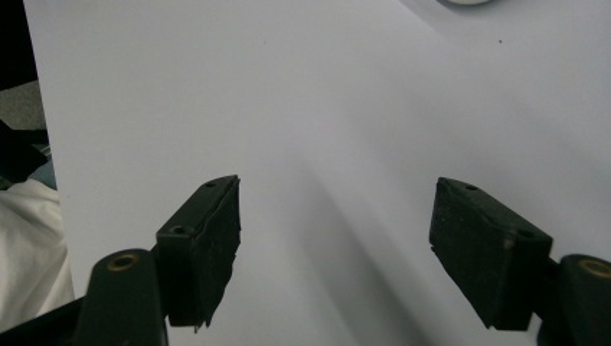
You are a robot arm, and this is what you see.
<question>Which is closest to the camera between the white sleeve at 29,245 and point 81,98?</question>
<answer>Point 81,98</answer>
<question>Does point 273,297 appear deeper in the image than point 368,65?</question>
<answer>No</answer>
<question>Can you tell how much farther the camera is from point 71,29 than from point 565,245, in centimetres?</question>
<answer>Approx. 15.5 cm</answer>
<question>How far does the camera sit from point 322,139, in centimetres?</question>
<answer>Approx. 16.7 cm</answer>
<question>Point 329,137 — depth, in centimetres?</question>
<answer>Approx. 16.6 cm</answer>
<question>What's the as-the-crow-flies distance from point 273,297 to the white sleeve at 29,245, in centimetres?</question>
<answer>Approx. 26.8 cm</answer>
